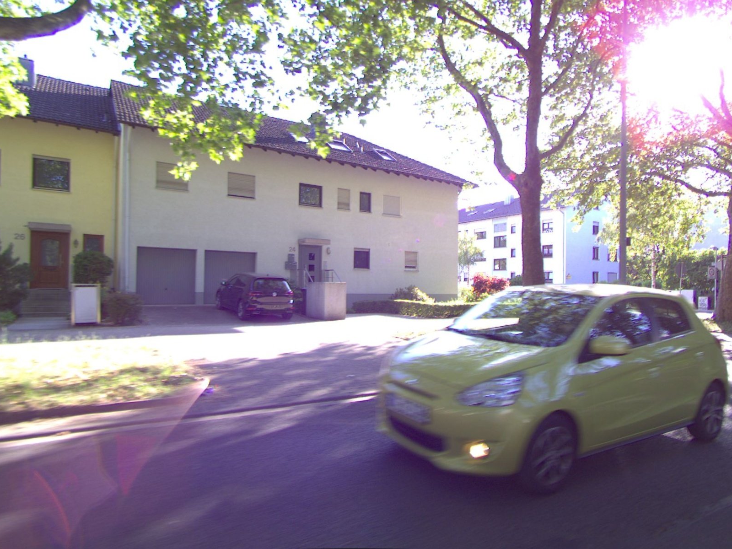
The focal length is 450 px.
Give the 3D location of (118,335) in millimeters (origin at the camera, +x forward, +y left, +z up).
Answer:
(9740, 5424, -1288)

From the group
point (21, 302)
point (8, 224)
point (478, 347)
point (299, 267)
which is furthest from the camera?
point (299, 267)

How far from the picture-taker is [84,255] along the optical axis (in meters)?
15.6

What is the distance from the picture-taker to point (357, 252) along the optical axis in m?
22.3

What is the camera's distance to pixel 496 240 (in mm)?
59438

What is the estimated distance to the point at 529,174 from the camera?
37.6 ft

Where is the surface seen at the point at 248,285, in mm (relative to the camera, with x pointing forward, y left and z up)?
(13967, 3663, -339)

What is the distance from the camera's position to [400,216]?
77.6ft

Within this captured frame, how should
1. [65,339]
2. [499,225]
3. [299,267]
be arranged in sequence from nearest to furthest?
[65,339], [299,267], [499,225]

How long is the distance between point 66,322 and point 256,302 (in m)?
5.10

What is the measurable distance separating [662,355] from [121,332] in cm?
1010

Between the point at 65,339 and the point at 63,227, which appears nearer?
the point at 65,339

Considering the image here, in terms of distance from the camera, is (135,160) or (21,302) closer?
(21,302)

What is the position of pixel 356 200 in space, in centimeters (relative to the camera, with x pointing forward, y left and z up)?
(2211, 49, 348)

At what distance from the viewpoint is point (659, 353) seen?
4.02 m

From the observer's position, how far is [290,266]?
20234 millimetres

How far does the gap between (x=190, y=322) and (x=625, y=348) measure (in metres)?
11.1

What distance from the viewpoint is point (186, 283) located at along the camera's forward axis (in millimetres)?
18002

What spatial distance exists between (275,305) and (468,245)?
1131 inches

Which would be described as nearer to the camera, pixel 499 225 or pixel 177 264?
pixel 177 264

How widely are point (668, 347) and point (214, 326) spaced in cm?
1005

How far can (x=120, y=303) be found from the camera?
12206 mm

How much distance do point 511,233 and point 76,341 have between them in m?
53.4
